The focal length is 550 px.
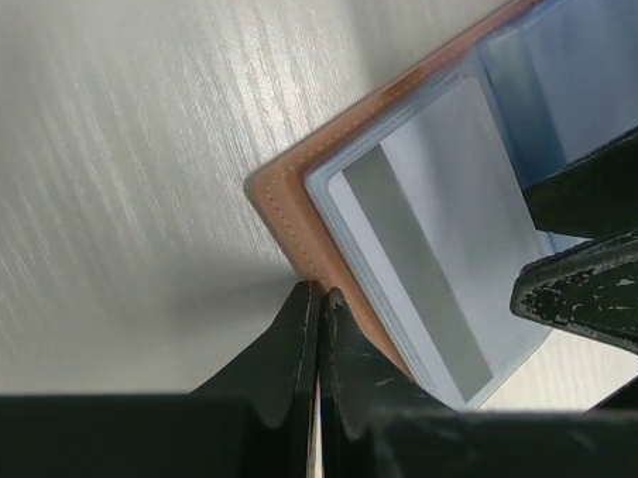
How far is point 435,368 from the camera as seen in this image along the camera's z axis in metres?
0.164

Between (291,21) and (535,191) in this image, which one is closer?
(291,21)

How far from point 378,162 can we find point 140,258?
65mm

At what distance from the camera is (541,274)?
0.438ft

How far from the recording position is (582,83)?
16.8 centimetres

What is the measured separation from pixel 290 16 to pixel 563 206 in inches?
3.77

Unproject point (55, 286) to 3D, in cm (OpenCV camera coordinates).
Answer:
(-6.0, 1.1, 12.4)

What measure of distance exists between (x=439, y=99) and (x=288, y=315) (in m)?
0.074

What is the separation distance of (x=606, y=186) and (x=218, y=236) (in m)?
0.108

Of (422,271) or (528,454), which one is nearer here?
(528,454)

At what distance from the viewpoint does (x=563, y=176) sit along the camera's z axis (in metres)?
0.158

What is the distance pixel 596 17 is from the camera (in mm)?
168

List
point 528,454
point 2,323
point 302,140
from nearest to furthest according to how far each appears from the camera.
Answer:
point 528,454
point 2,323
point 302,140

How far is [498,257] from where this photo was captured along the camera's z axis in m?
0.166

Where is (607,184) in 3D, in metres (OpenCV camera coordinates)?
(0.081, -0.015, 0.154)

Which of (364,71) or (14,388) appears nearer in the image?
(14,388)

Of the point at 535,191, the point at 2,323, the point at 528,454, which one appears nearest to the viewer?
the point at 528,454

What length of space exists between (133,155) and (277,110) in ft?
0.121

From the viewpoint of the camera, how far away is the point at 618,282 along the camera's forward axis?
0.409 ft

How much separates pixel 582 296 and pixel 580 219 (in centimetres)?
4.1

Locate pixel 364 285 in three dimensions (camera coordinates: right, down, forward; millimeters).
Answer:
(12, 13, 151)

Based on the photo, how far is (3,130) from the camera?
11.3 cm

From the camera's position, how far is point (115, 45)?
11.9 cm
